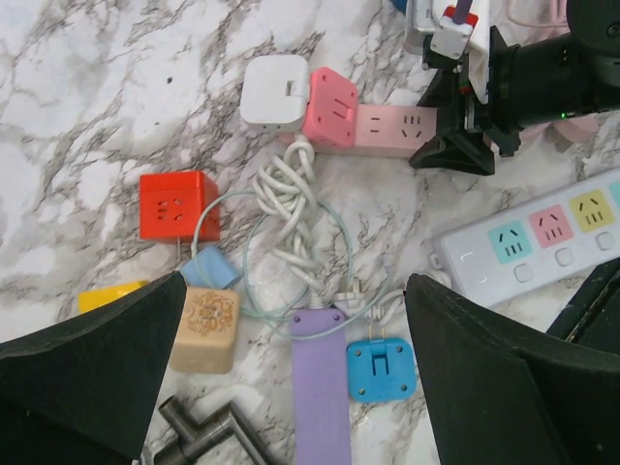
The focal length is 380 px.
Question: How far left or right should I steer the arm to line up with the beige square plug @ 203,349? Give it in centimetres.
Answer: 8.3 centimetres left

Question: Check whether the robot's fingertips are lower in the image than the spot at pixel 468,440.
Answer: no

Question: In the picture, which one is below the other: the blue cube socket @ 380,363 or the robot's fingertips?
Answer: the blue cube socket @ 380,363

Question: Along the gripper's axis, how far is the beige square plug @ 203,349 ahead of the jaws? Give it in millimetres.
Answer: ~48 millimetres

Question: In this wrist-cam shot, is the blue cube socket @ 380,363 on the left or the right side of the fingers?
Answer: right

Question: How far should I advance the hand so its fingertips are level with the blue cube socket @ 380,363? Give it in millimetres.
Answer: ~57 millimetres

